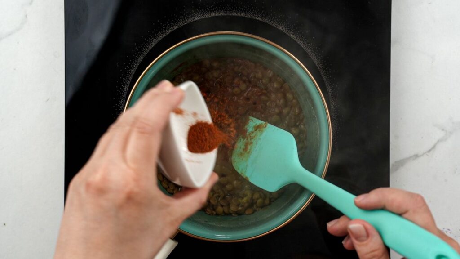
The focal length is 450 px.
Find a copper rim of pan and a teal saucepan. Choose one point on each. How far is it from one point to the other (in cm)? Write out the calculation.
Copper rim of pan: at (309, 75), depth ~ 36.7 cm
Teal saucepan: at (306, 102), depth ~ 39.5 cm
Difference across the image ~ 2.0 cm
Depth difference = 39.5 - 36.7 = 2.8 cm
Distance = sqrt(difference across the image**2 + depth difference**2) = sqrt(2.0**2 + 2.8**2) = 3.4 cm
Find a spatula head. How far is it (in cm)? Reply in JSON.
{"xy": [266, 155], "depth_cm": 39.4}
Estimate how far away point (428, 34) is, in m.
0.435
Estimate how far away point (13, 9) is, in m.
0.424
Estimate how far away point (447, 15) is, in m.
0.435
